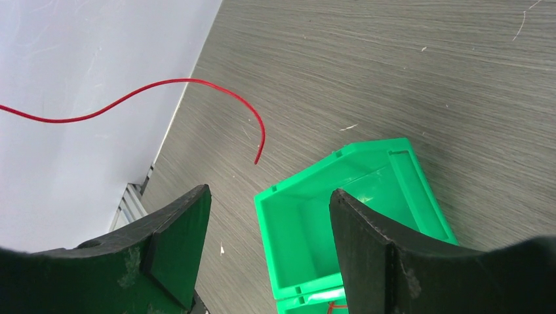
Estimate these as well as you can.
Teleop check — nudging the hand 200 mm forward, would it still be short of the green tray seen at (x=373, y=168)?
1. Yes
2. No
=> 2. No
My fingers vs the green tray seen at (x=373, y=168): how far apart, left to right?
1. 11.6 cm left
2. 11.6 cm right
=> 2. 11.6 cm right
